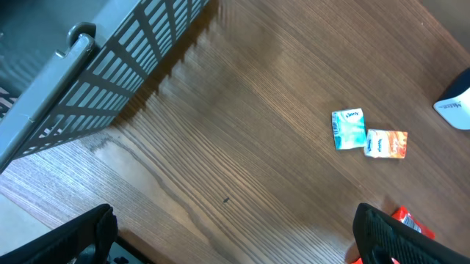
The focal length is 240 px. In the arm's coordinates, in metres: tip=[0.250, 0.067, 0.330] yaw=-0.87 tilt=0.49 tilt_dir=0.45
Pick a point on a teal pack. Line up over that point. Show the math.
Teal pack: pixel (348, 123)
Spot straight below the gripper: (210, 153)
Offset right in the picture ≈ 0.251 m
Offset up in the picture ≈ 0.057 m
Picture right, in the arm's axes = (cos(yaw), sin(yaw)) = (cos(-0.87), sin(-0.87)) = (0.645, -0.764)
Picture up, in the arm's axes = (-sin(yaw), cos(yaw)) = (0.764, 0.645)
Move = offset right * picture right + offset up * picture up = 0.251 * (0.645, -0.764) + 0.057 * (0.764, 0.645) = (0.205, -0.155) m
New position = tip + move = (0.250, 0.067) + (0.205, -0.155) = (0.455, -0.088) m
Distance to move = sqrt(0.205^2 + (-0.155)^2) = 0.257 m
Lined up before moving (within 0.02 m)? 0.257 >= 0.02, so no
